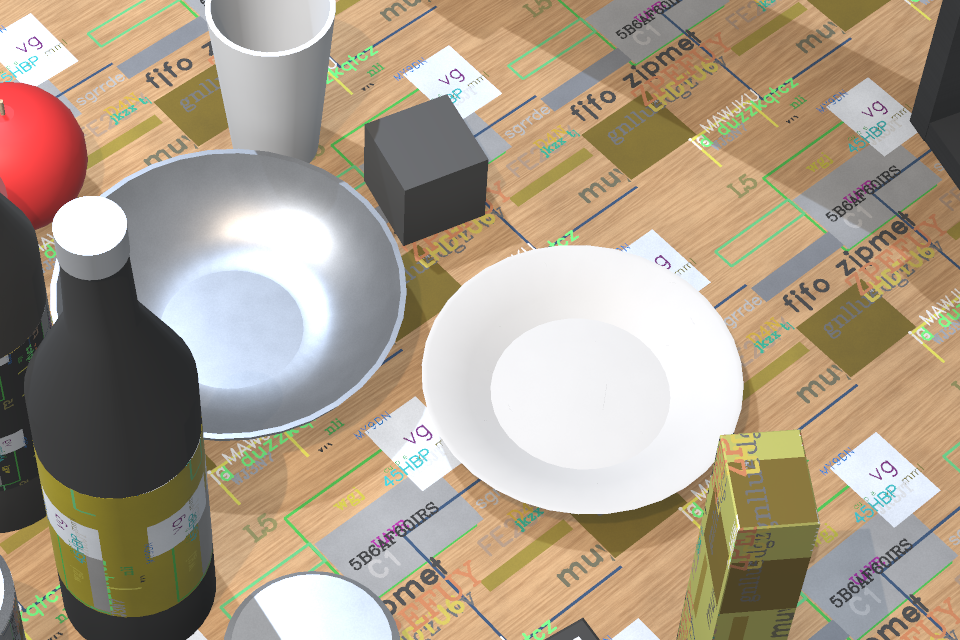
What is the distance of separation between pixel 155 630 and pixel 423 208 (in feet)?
0.933

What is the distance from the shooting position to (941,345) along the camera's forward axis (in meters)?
1.415

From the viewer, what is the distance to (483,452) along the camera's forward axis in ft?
4.424

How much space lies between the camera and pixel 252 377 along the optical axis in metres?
1.381

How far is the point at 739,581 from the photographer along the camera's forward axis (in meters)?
1.159

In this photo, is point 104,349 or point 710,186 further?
point 710,186

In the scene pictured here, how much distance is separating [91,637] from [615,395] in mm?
300

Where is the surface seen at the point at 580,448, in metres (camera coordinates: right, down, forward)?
(0.052, 0.066, 1.364)

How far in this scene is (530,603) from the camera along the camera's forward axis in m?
1.316

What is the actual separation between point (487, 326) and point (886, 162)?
258mm

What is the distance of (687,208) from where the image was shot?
4.791 feet

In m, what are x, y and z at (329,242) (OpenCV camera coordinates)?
(-0.081, -0.042, 1.417)

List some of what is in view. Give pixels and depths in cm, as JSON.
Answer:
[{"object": "bowl", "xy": [262, 283], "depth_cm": 141.5}, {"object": "plate", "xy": [582, 379], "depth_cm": 138.8}]

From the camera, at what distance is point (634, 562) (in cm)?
133.2

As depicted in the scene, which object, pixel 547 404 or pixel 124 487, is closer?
pixel 124 487

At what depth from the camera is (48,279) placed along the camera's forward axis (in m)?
1.416

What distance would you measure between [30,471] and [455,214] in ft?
0.933
